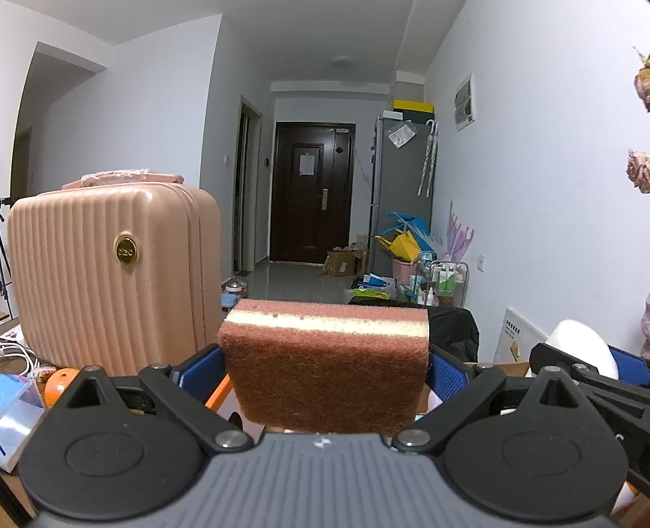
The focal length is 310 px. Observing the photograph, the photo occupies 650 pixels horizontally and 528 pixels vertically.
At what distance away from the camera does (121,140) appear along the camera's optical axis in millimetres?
2308

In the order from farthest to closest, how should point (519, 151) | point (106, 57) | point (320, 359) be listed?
point (106, 57)
point (519, 151)
point (320, 359)

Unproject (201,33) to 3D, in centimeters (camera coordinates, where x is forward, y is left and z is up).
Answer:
(208.2, 110.8, 209.0)

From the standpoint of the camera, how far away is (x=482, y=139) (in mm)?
1552

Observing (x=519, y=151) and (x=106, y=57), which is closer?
(x=519, y=151)

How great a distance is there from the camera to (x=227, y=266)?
10.367ft

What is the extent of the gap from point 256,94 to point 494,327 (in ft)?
11.82

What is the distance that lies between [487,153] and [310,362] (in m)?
1.76

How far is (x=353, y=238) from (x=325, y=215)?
544mm

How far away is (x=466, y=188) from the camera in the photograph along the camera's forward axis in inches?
72.35

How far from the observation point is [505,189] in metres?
1.30

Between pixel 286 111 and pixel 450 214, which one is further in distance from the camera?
pixel 286 111

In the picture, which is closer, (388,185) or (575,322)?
(575,322)

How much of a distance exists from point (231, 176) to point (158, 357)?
3069 millimetres

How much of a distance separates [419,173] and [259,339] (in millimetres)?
2808

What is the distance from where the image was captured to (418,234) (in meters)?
2.28

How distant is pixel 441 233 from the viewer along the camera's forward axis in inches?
93.56

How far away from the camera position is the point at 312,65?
11.069 ft

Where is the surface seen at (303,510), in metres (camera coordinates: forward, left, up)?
(0.038, 0.003, -0.039)

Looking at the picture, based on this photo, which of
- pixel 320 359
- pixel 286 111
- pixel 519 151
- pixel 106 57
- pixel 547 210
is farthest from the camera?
pixel 286 111

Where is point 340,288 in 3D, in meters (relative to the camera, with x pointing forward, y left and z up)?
(3.523, -0.169, -0.277)

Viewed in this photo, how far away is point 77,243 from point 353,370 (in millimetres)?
299

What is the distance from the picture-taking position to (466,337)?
95.4cm
